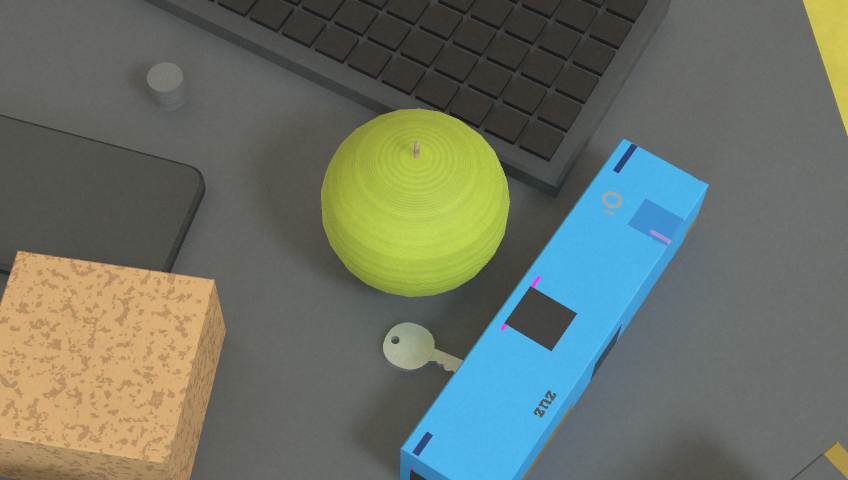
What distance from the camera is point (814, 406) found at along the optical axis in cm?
64.5

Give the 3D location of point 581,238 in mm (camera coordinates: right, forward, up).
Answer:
(70, 641, 1)

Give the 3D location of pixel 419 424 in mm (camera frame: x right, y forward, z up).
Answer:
(-2, 597, -76)

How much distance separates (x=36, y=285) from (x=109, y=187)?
0.288 ft

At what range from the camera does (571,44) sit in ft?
2.359

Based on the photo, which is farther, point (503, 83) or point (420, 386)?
point (503, 83)

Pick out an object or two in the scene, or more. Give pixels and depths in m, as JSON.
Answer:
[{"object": "key", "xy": [415, 350], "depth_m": 0.650}]

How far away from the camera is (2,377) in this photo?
1.929ft

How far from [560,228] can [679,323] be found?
0.074m

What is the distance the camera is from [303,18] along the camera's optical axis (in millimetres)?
723

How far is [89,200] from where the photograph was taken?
680 mm

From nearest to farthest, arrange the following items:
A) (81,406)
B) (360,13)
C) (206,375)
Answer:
(81,406) < (206,375) < (360,13)

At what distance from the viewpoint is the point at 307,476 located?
62.4 centimetres

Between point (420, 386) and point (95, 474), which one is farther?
point (420, 386)

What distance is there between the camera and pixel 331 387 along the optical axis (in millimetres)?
645

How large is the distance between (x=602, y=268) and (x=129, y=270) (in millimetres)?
204

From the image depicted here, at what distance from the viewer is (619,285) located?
0.630 metres

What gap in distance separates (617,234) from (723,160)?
96 mm
